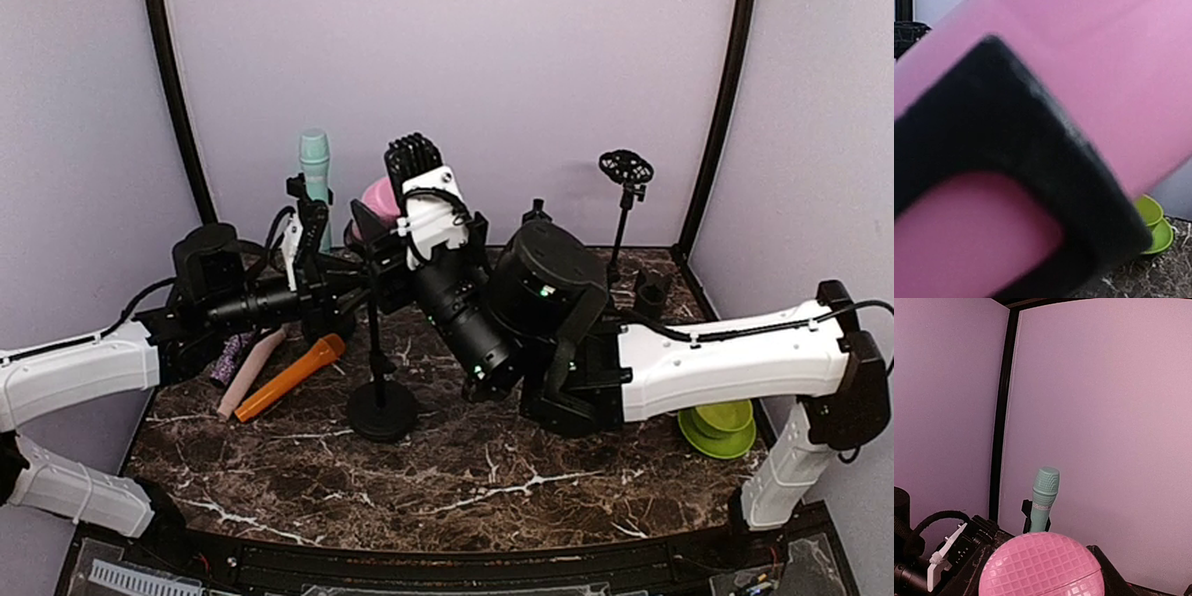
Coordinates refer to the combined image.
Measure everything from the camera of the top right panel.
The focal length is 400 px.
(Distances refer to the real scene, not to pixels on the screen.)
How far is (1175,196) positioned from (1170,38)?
31.59 inches

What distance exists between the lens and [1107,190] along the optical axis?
4.8 cm

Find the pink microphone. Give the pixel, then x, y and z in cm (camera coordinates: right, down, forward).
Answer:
[1077,53], at (0.4, -1.2, 4.8)

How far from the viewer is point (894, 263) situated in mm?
49

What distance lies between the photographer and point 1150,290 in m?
0.54

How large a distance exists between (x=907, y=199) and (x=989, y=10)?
0.03 m

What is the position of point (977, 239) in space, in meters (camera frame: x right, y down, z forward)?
(-0.008, 0.012, 0.050)

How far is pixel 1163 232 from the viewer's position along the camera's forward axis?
2.146ft

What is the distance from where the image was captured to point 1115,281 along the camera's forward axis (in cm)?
55.5

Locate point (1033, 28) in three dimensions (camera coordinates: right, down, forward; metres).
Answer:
(-0.001, -0.015, 0.049)

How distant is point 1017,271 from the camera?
5.3 centimetres

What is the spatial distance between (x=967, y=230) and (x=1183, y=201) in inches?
32.07

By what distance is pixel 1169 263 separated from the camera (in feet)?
1.98

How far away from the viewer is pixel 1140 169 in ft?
0.18
